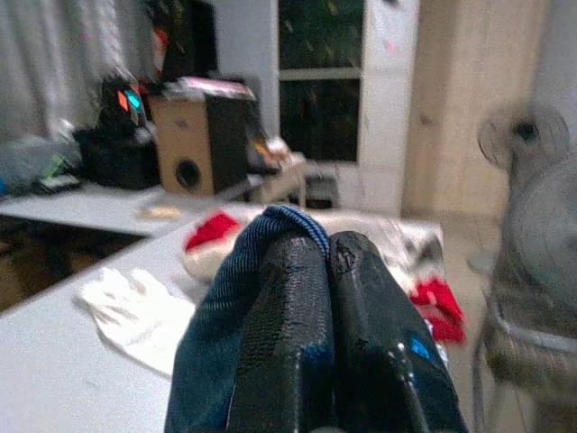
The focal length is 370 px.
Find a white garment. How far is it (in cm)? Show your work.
Position in the image: (137, 315)
Opposite edges: (116, 346), (160, 283)
Span in the image = √((160 - 116)² + (346 - 283)²) = 77 px
Actual span ≈ 12.5 cm
Depth = focal length × actual span / span in the image = 370 × 12.5 / 77 = 60.1 cm
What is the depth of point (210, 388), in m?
0.106
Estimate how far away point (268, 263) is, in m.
0.080
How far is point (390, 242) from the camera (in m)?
0.683
